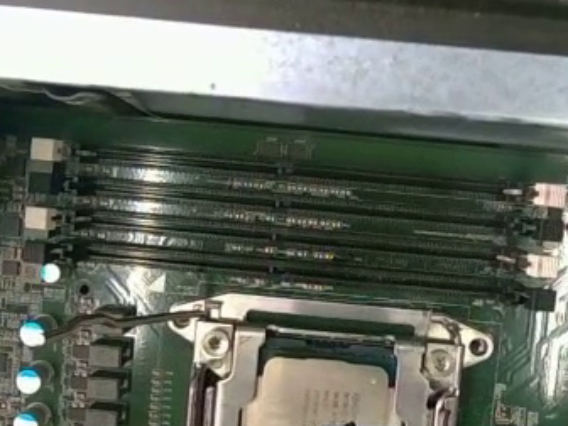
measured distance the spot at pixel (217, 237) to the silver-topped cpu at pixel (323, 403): 62 mm
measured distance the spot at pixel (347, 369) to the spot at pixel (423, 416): 28 mm
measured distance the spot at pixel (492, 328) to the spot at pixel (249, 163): 94 mm
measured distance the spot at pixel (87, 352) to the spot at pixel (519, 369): 140 mm
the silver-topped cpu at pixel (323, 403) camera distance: 208 mm
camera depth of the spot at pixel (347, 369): 207 mm
